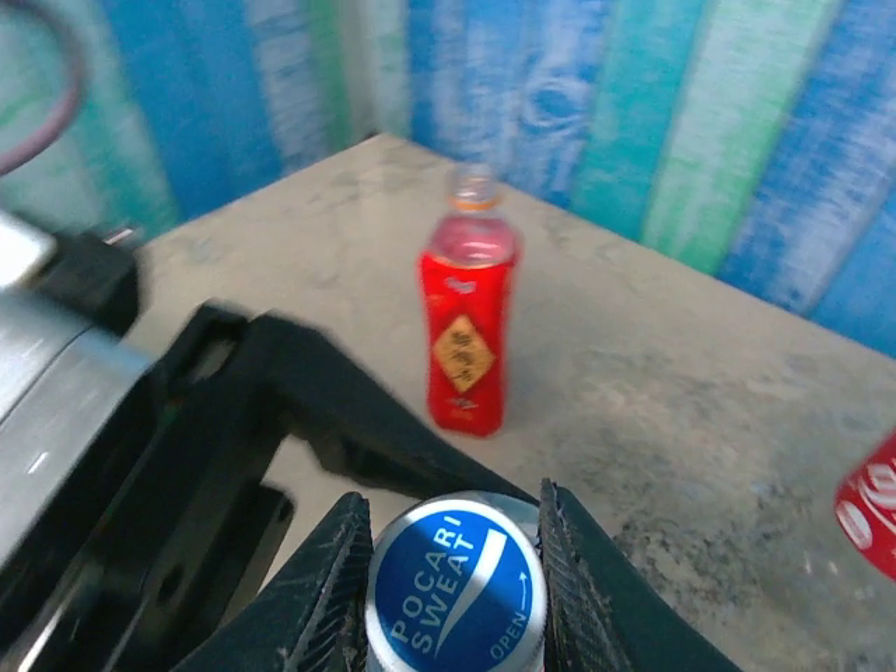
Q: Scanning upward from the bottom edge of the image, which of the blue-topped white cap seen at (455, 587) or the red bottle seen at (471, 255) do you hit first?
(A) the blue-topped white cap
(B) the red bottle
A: (A)
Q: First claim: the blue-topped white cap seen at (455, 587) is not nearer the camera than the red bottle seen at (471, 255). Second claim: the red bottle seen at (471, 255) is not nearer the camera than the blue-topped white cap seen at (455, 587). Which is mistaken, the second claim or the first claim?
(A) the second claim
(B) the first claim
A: (B)
